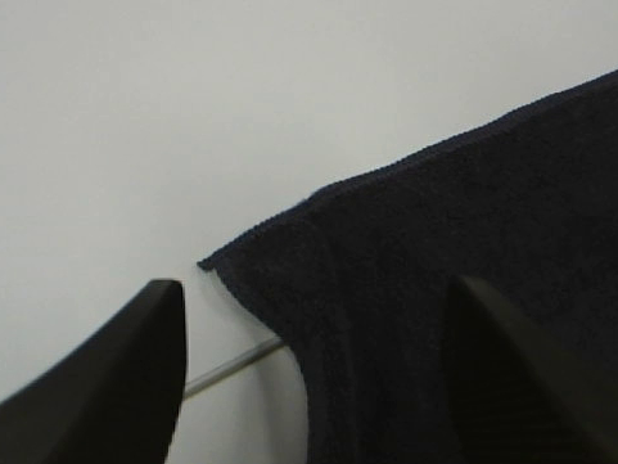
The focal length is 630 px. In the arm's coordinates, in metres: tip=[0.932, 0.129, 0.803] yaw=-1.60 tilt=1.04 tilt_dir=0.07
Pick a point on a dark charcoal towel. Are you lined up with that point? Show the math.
Dark charcoal towel: at (581, 203)
Spot straight below the gripper: (344, 428)
Gap right in the image ≈ 0.081 m
Gap up in the image ≈ 0.069 m
Image right, in the arm's axes = (cos(yaw), sin(yaw)) = (cos(-1.60), sin(-1.60)) = (-0.029, -1.000)
Image up, in the arm's axes = (-sin(yaw), cos(yaw)) = (1.000, -0.029)
Move = gap right * image right + gap up * image up = 0.081 * (-0.029, -1.000) + 0.069 * (1.000, -0.029) = (0.067, -0.083) m
Goal = tip + move = (0.932, 0.129) + (0.067, -0.083) = (0.999, 0.046) m
Length of the move = sqrt(0.067^2 + (-0.083)^2) = 0.107 m
Lined up (within 0.02 m)? 0.107 >= 0.02, so no
